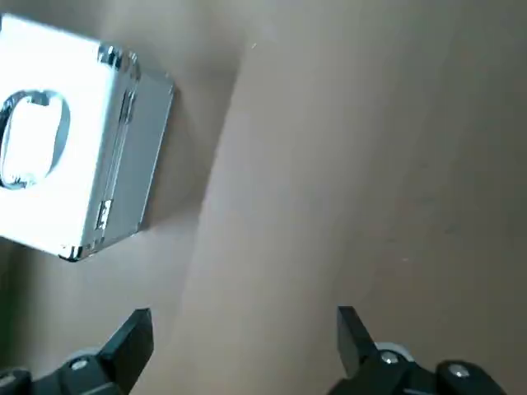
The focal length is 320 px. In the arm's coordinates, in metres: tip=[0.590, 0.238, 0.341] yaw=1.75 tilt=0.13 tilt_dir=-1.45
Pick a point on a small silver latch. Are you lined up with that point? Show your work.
Small silver latch: pixel (104, 205)
Where the gripper would land: (287, 211)
Error right in the image ≈ -0.213 m
Error up in the image ≈ 0.023 m
Image right, in the arm's axes = (cos(yaw), sin(yaw)) = (cos(1.75), sin(1.75)) = (-0.178, 0.984)
Image up, in the arm's axes = (-sin(yaw), cos(yaw)) = (-0.984, -0.178)
Move = error right * image right + error up * image up = -0.213 * (-0.178, 0.984) + 0.023 * (-0.984, -0.178) = (0.015, -0.214) m
Target = tip + move = (0.590, 0.238) + (0.015, -0.214) = (0.605, 0.024) m
Distance to move = sqrt(0.015^2 + (-0.214)^2) = 0.215 m
Lined up (within 0.02 m)? 0.215 >= 0.02, so no
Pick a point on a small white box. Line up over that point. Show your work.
Small white box: pixel (85, 113)
Where the gripper would land: (287, 211)
Error right in the image ≈ -0.206 m
Error up in the image ≈ 0.127 m
Image right, in the arm's axes = (cos(yaw), sin(yaw)) = (cos(1.75), sin(1.75)) = (-0.178, 0.984)
Image up, in the arm's axes = (-sin(yaw), cos(yaw)) = (-0.984, -0.178)
Move = error right * image right + error up * image up = -0.206 * (-0.178, 0.984) + 0.127 * (-0.984, -0.178) = (-0.088, -0.225) m
Target = tip + move = (0.590, 0.238) + (-0.088, -0.225) = (0.502, 0.013) m
Distance to move = sqrt((-0.088)^2 + (-0.225)^2) = 0.242 m
Lined up to begin with (within 0.02 m)? 0.242 >= 0.02, so no
